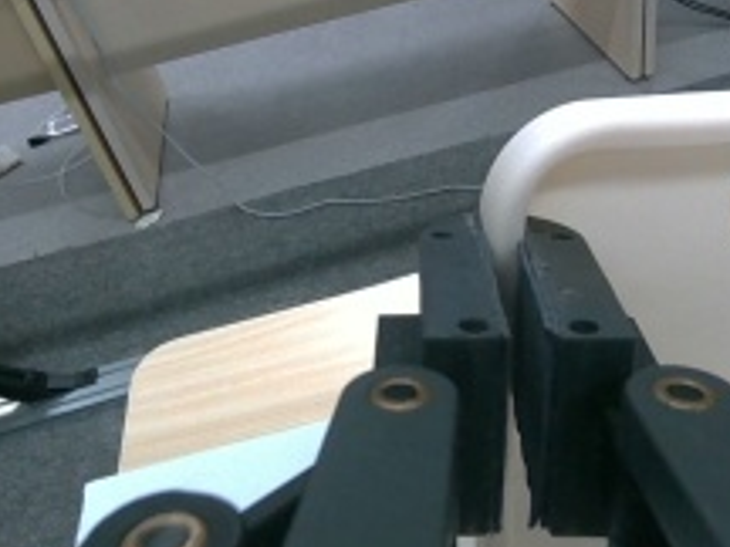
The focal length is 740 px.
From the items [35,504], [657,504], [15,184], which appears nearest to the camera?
[657,504]

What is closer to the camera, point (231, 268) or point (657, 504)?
point (657, 504)

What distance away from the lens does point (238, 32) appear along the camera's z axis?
142.8 cm

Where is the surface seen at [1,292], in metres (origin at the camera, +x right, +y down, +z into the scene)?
(-0.708, 0.034, 1.515)

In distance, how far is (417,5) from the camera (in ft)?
7.26

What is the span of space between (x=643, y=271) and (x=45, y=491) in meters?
1.19

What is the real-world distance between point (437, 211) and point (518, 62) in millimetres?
625

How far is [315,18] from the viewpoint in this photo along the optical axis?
1.44m

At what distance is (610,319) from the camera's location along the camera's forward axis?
0.245 feet

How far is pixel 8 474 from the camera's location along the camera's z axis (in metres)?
1.17

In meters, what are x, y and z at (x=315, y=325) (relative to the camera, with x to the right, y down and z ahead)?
(-0.025, 0.027, 0.393)

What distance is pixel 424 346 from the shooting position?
78 millimetres

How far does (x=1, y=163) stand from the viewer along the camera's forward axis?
72.70 inches

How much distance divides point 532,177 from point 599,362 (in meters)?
0.03

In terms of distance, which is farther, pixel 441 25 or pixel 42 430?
pixel 441 25

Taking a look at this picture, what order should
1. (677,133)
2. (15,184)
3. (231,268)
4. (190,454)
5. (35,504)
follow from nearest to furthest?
(677,133), (190,454), (35,504), (231,268), (15,184)

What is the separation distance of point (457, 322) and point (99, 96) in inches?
59.80

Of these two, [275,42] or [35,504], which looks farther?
[275,42]

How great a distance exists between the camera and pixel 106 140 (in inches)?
58.20

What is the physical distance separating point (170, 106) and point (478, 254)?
80.20 inches

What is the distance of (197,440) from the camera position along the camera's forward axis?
0.35 m

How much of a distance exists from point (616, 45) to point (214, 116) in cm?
102.5

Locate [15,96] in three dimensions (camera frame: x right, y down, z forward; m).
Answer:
(-0.640, -0.329, 1.394)
